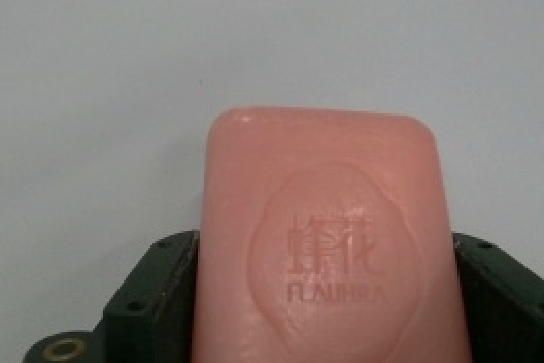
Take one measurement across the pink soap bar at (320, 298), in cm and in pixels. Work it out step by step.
True size ≈ 4.4 cm
Opposite edges: (196, 298), (460, 298)
Size in pixels = 460 - 196 = 264 px
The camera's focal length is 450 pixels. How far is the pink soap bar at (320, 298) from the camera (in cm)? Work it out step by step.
Distance = focal length × true size / size in pixels = 450 × 4.4 / 264 = 7.5 cm
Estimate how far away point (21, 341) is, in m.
0.103
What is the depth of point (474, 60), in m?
0.146
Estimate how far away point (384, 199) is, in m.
0.077
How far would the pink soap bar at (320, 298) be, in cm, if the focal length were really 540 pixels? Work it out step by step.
Distance = focal length × true size / size in pixels = 540 × 4.4 / 264 = 9.0 cm
